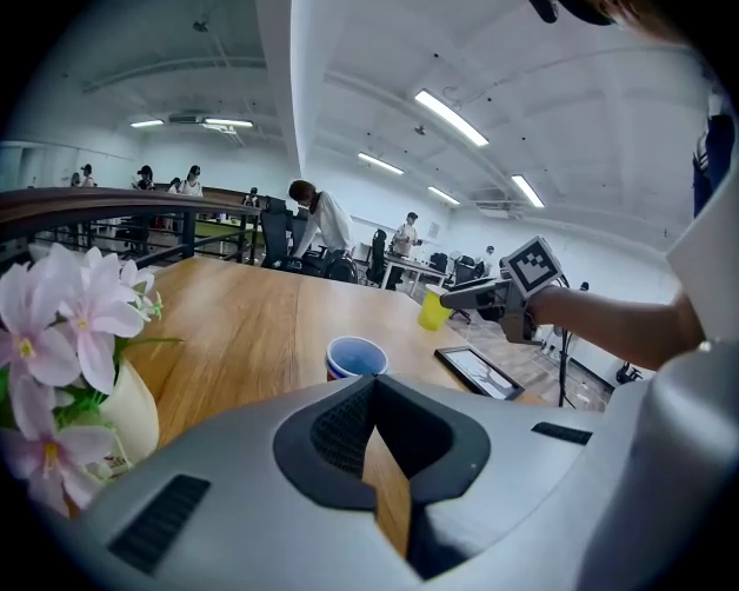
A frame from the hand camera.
In camera coordinates, the dark tablet @ (479, 373) has a depth of 0.37 metres.
The distance separating the dark tablet @ (479, 373) and the yellow cup @ (433, 311) is roughly 0.22 metres.
The range from the camera to the yellow cup @ (433, 311) is 0.33 metres.
Measured from the camera, the spot at pixel (478, 218) is 5.20 metres away.
In camera coordinates, the spot at pixel (511, 306) has a depth of 0.22 metres.
